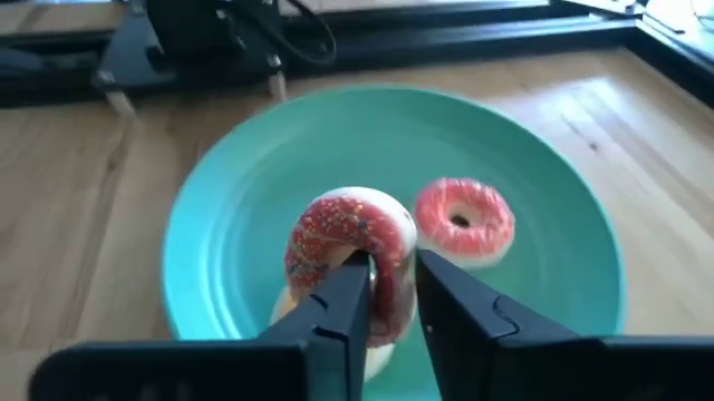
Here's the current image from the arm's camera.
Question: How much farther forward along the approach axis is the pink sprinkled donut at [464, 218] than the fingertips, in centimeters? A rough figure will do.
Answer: 7

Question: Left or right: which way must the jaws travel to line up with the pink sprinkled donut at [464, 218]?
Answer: right

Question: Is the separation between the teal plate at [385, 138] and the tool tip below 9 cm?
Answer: No

